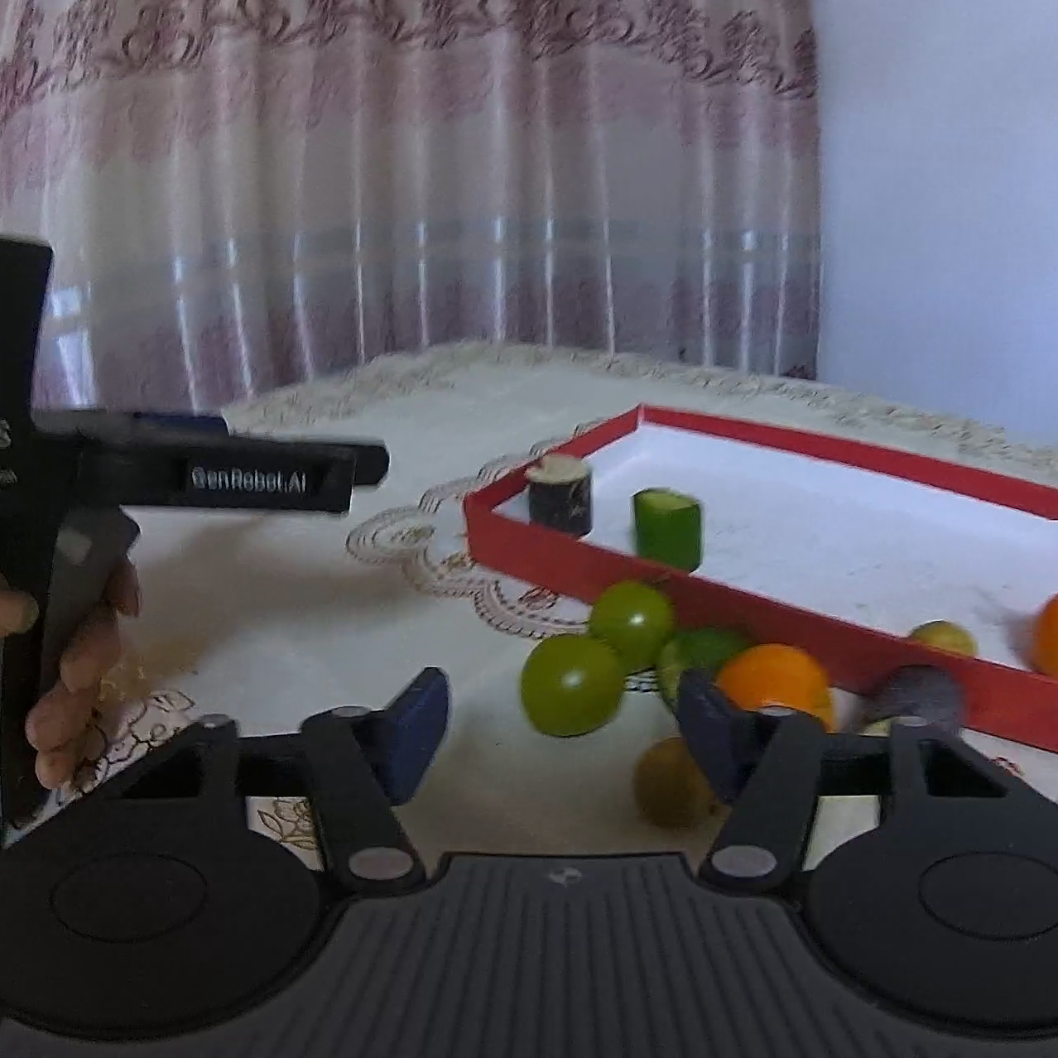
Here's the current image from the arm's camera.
Q: If I nudge the orange located at [773, 675] away from the small fruit located at [570, 685], which way does it travel in the photo, left or right?
A: Right
Q: To drag the orange located at [773, 675] away from the small fruit located at [570, 685], should I pull it leftward in the picture?
A: No
